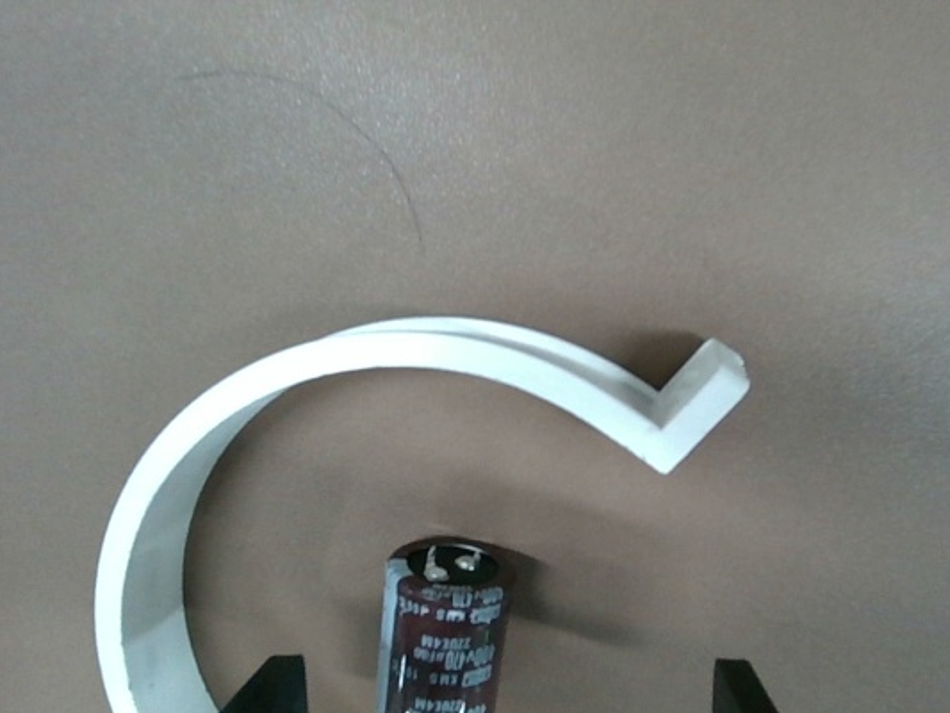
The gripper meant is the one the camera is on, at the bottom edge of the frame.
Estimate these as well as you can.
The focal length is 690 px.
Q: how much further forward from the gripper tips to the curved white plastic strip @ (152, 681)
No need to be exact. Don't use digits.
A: Nine millimetres.
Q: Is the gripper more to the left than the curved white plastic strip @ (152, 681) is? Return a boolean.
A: False
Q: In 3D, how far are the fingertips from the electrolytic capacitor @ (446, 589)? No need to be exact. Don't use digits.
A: Thirty-four millimetres.
